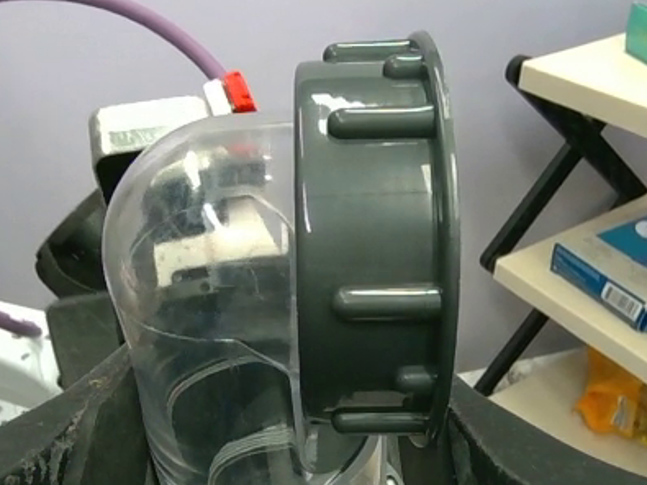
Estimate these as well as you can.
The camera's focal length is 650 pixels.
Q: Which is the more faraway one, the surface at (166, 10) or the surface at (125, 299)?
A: surface at (166, 10)
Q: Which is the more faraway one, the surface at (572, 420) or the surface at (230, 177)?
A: surface at (572, 420)
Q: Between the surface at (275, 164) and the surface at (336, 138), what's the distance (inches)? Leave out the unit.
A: 0.5
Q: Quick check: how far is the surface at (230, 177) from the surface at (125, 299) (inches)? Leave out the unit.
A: 1.0
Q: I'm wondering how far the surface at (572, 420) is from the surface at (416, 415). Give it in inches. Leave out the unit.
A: 28.5
